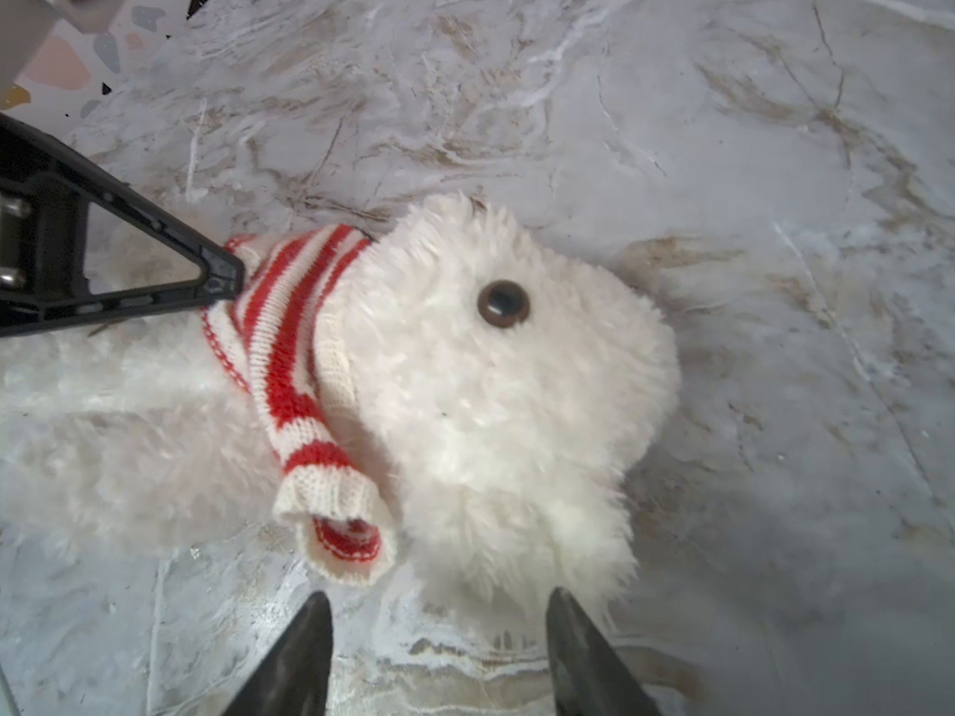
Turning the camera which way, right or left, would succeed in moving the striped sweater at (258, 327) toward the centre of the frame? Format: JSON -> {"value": "left"}
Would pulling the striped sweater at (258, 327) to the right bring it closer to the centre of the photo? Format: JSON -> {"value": "yes"}
